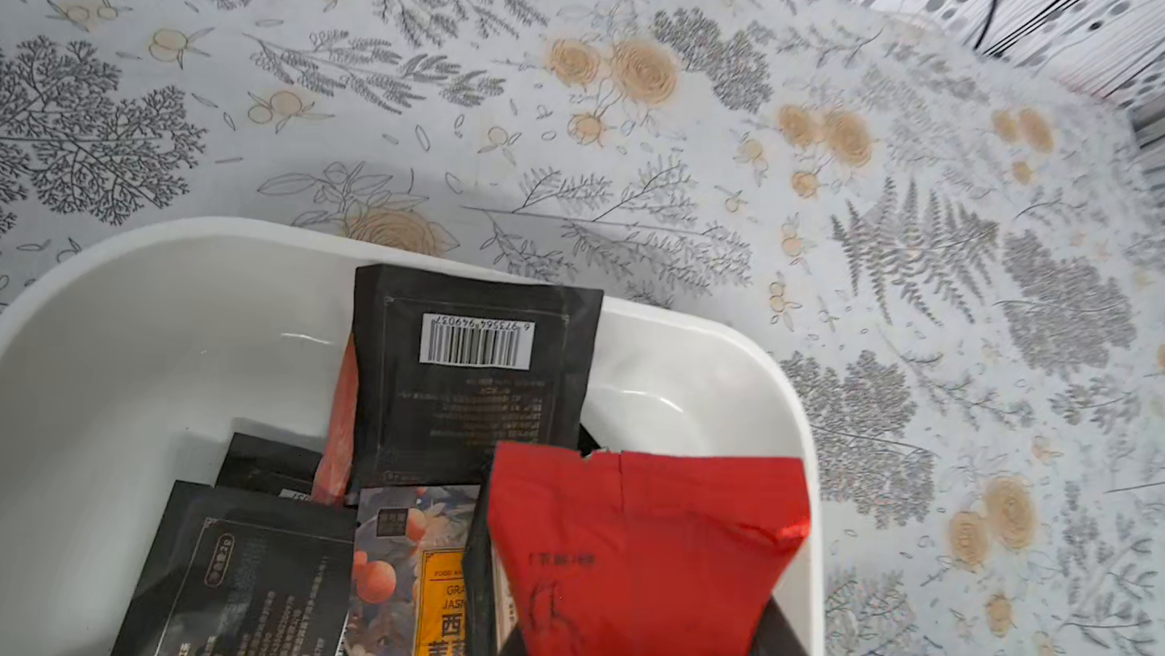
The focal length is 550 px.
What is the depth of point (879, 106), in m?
0.386
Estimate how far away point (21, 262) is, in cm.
18.7
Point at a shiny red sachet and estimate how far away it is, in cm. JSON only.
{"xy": [636, 559], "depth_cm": 7.7}
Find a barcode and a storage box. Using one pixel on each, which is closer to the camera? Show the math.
Barcode: at (478, 357), depth ~ 18.1 cm
Storage box: at (110, 275), depth ~ 14.5 cm
Depths: 14.5 < 18.1
Closer: storage box
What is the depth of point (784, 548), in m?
0.085
